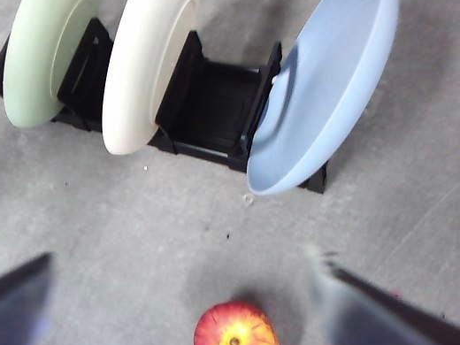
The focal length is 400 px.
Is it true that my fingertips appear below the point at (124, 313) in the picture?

No.

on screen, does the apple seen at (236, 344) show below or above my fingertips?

Below.

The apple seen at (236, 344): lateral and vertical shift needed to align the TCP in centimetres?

Right 4.3 cm / down 16.4 cm.

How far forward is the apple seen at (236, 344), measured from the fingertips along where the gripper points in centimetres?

About 14.0 cm.

